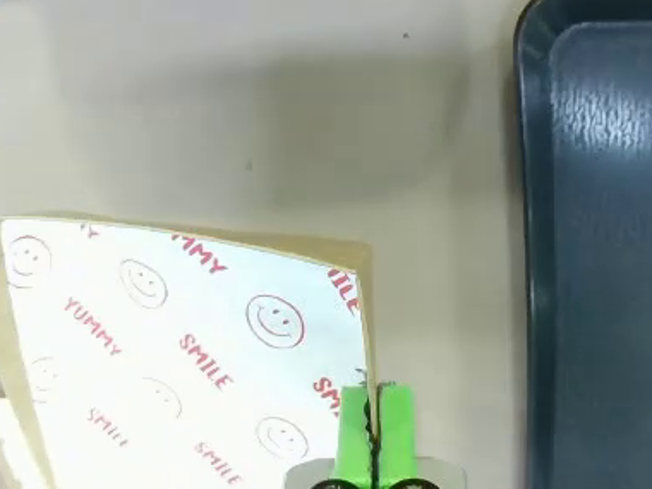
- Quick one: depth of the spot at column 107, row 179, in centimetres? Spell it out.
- Thirty-six centimetres
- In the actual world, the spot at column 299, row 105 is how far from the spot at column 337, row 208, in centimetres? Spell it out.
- Six centimetres
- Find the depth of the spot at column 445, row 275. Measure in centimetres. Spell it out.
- Thirty-four centimetres
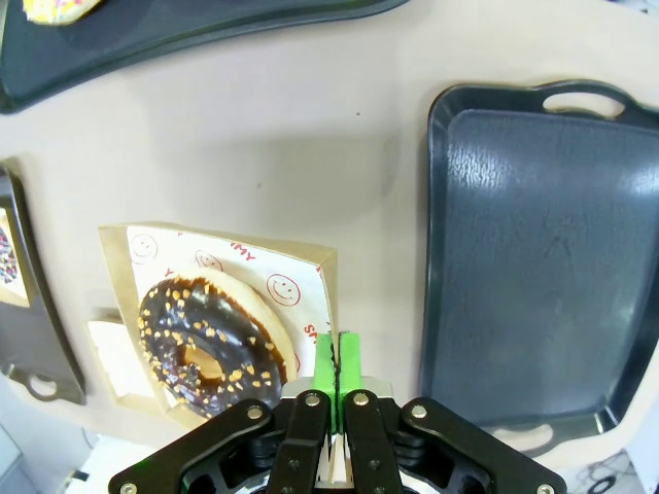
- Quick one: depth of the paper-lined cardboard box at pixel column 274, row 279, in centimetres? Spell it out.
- Fourteen centimetres
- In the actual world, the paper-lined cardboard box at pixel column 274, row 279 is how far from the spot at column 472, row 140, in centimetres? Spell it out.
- Twenty-two centimetres
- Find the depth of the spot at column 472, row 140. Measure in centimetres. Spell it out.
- Twenty-eight centimetres
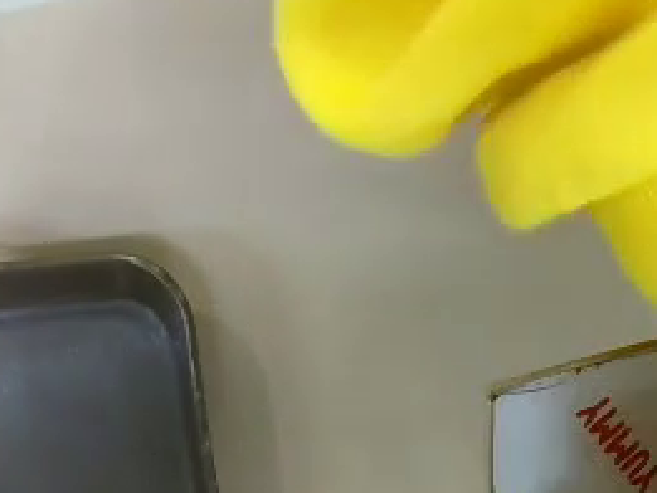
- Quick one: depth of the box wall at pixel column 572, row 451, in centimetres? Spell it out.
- Fourteen centimetres
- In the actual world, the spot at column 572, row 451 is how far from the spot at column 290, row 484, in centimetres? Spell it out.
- Twenty-three centimetres
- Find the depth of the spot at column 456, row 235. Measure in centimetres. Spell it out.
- Thirty-four centimetres
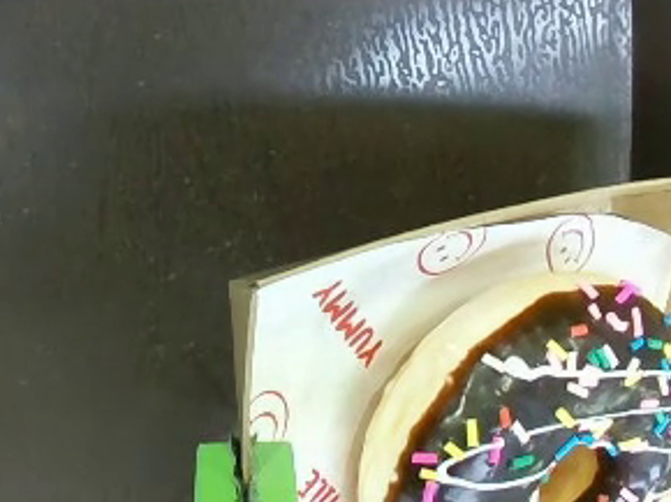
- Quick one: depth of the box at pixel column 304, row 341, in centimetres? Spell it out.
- Fifteen centimetres
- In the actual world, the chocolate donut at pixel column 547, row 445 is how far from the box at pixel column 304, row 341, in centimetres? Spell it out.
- Six centimetres
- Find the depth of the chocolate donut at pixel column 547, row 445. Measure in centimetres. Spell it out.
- Seventeen centimetres
